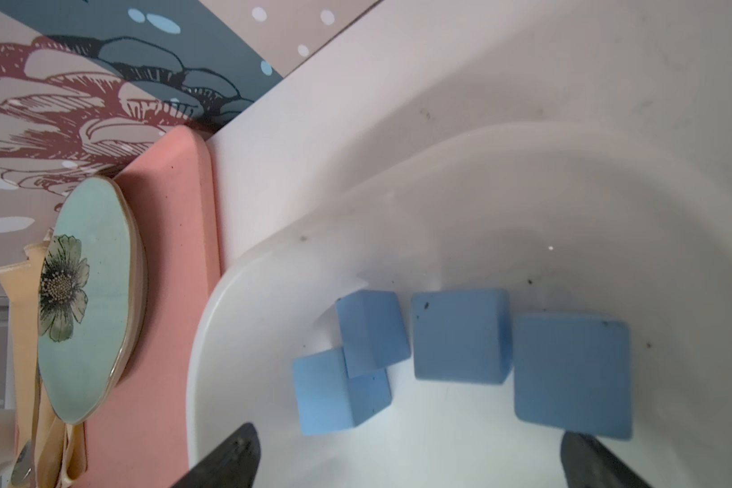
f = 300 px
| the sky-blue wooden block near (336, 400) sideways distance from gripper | 3.0 centimetres left |
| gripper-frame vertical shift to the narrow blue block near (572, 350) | 2.8 centimetres up |
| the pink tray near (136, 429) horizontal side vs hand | Left |
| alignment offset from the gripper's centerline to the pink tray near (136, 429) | 22.7 centimetres left, then 13.5 centimetres down |
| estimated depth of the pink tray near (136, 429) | 24.7 centimetres |
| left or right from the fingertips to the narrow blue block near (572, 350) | Right |
